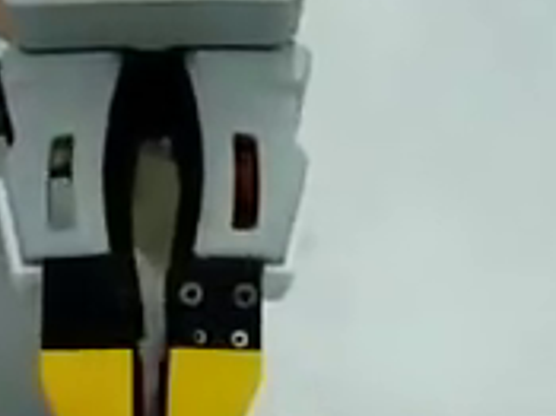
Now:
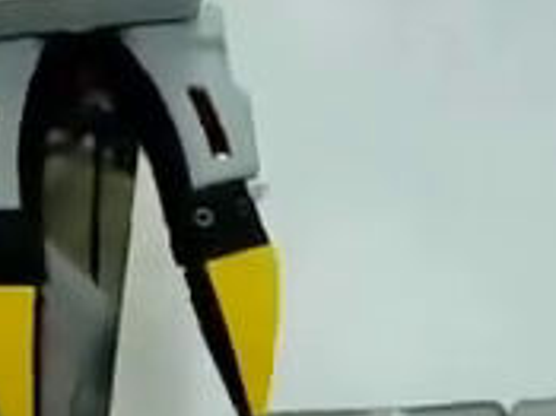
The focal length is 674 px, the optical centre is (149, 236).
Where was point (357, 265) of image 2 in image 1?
[441, 273]
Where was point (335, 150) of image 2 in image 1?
[418, 153]
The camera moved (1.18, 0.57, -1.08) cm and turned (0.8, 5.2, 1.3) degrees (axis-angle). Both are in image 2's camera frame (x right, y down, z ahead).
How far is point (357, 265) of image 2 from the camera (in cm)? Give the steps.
Match in image 1: (441, 273)
Lens distortion: too large to triangulate
Depth ≈ 38.1 cm
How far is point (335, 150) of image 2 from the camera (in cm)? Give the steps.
Match in image 1: (418, 153)
Lens distortion: too large to triangulate
Depth ≈ 44.4 cm
